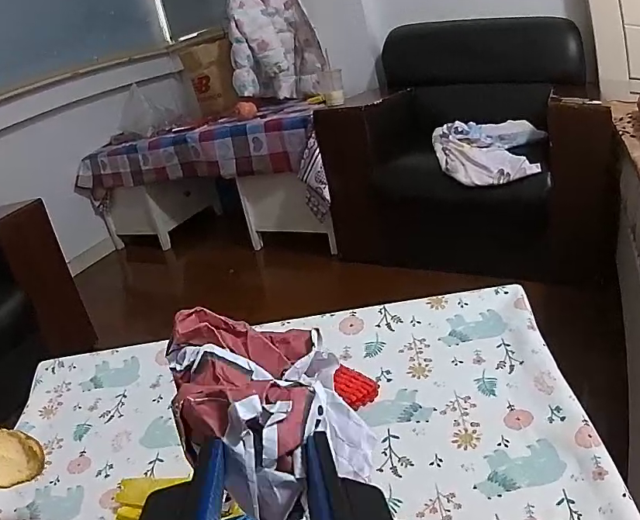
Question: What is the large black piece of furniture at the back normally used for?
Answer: Sitting on

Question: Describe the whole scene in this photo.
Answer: A gripper is holding a crumpled bundle of red and white material over a table with a white cloth patterned with animals and plants. Behind it are a black armchair with some cloth on the seat and a low table with a checked cover. A patterned jacket hangs by the wall near a window.

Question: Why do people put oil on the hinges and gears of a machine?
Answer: Oil reduces friction, so the parts move smoothly and wear out more slowly.

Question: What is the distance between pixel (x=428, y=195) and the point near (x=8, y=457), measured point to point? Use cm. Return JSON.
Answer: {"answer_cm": 129}

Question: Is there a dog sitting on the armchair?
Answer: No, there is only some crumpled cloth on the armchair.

